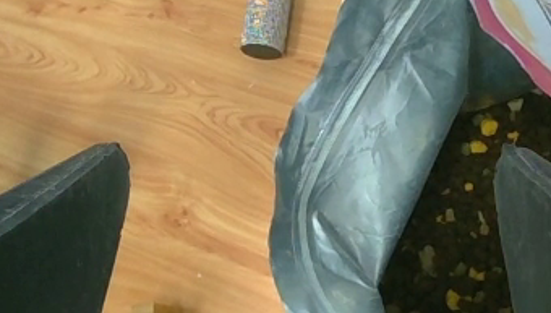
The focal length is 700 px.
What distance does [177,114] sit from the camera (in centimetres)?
67.4

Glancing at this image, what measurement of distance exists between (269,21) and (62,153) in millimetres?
260

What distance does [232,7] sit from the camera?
0.685 m

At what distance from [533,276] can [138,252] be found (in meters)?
0.559

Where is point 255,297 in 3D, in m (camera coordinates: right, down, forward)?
(-0.015, 0.113, 0.584)

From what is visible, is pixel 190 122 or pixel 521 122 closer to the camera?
pixel 521 122

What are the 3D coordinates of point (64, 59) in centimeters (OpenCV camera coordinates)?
(-22.6, -10.6, 76.2)

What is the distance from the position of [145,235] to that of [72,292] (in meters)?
0.537

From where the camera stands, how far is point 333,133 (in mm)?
284

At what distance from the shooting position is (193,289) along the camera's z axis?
612 mm

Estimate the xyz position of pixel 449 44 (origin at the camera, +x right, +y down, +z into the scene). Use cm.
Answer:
(7.4, -4.8, 28.8)

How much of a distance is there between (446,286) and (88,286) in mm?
314

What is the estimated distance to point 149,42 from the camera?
71.7cm

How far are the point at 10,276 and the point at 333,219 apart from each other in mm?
198

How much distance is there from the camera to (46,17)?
2.606 feet

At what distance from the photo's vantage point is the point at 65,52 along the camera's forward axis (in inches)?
30.07

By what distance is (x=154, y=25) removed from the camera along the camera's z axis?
0.722 metres

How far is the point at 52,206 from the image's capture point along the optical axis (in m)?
0.114

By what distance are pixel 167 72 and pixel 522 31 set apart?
491 millimetres
